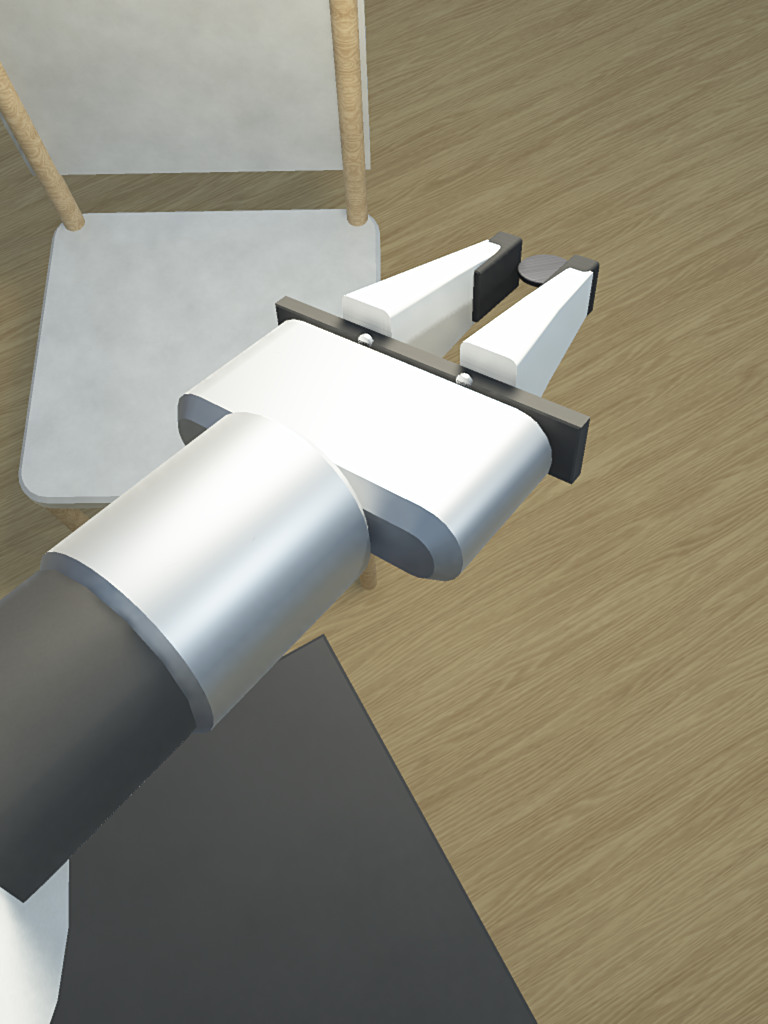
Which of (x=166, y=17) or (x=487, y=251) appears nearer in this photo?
(x=487, y=251)

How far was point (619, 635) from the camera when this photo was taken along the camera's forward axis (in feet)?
4.666

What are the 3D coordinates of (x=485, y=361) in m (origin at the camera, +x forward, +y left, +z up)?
(0.234, -0.028, 0.041)

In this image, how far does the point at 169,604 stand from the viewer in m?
0.171

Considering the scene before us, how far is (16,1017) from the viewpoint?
0.151m

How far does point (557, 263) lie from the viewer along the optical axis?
0.292m

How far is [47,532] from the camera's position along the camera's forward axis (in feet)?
4.911

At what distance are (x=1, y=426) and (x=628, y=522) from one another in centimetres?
113.3

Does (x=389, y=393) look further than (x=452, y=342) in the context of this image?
No

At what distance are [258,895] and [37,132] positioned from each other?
2.958ft

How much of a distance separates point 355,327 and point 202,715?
4.94 inches

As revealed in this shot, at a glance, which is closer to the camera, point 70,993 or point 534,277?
point 534,277

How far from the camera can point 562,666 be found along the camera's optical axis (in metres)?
1.406

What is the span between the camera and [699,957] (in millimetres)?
1261

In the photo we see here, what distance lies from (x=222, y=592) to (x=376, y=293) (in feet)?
0.378

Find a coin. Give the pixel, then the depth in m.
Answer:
(539,268), 0.291 m

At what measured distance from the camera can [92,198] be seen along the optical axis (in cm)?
173.6

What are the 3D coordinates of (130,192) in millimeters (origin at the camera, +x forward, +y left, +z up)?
(1740, 511, 645)
